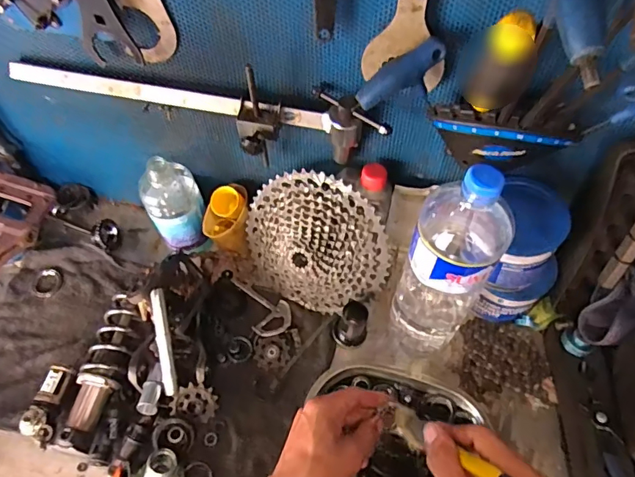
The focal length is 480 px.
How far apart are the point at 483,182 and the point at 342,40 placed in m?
0.199

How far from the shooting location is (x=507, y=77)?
1.241ft

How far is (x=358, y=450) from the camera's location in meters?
0.435

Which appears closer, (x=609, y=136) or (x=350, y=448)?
(x=350, y=448)

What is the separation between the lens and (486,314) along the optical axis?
2.108 feet

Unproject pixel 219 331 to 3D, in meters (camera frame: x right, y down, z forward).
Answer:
(-0.130, 0.123, 0.636)

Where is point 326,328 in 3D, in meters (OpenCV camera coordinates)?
(0.012, 0.121, 0.644)

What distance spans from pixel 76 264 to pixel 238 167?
28.8cm

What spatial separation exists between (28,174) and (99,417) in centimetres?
39.7

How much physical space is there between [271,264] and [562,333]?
381 mm

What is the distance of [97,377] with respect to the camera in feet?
1.919

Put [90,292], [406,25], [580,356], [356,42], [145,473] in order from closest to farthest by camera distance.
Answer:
1. [406,25]
2. [356,42]
3. [145,473]
4. [580,356]
5. [90,292]

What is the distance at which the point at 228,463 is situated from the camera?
558mm

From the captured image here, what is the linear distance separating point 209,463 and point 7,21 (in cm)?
52.4

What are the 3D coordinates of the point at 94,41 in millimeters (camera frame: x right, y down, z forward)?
(-231, -203, 497)

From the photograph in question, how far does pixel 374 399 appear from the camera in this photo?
487 millimetres

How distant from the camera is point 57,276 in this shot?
697mm

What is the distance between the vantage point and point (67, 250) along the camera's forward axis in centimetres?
71.2

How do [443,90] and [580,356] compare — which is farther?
[580,356]

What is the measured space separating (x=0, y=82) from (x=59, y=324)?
322 mm

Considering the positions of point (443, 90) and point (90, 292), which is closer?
point (443, 90)

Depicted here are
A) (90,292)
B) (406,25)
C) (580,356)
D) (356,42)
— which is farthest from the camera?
(90,292)

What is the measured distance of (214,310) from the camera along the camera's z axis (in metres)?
0.664
